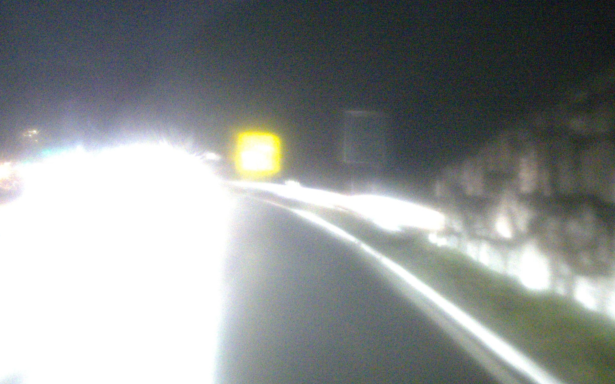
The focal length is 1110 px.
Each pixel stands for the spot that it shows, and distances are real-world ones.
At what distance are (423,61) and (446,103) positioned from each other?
7548mm

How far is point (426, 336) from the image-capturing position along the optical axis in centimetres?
1064

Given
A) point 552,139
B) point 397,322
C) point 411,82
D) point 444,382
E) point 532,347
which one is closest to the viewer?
point 444,382

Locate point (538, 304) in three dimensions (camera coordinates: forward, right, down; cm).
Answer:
(1131, 235, 114)

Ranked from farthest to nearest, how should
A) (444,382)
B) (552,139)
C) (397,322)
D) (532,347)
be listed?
(552,139) > (397,322) > (532,347) > (444,382)

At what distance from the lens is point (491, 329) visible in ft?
34.6

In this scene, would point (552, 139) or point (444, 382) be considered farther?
point (552, 139)

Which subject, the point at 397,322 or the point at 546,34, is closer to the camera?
the point at 397,322

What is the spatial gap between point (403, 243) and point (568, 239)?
36.4 feet

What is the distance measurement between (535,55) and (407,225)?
5.85m

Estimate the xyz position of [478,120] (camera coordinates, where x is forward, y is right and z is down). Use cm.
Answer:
(3260, 504, -210)

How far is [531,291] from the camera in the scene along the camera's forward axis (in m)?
12.5

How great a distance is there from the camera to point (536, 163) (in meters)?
13.5

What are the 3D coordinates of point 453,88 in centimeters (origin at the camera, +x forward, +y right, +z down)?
(3975, 524, -368)

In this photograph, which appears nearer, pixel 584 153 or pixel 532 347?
pixel 532 347

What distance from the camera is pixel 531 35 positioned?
1273 inches

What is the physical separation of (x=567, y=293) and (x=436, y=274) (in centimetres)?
411

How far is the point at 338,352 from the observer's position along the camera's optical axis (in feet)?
32.1

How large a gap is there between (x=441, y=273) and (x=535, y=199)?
2.37 metres

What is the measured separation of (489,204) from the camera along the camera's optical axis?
1597cm

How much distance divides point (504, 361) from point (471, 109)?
2534 centimetres

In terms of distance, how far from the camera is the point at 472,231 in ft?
55.8

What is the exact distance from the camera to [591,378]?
24.8ft
